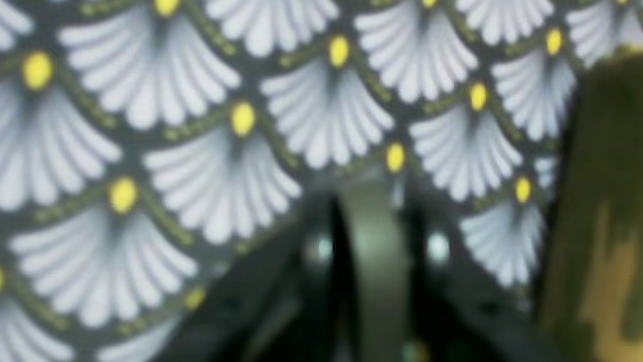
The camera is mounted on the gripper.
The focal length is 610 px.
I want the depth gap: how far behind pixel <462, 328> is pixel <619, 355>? Roughly 0.042 meters.
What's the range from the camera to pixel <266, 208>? It's roughly 0.129 meters from the lens.
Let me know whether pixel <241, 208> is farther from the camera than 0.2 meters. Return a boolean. False
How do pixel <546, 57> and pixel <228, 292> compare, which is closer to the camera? Pixel <228, 292> is nearer.
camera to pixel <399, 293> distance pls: 0.094 meters from the camera.
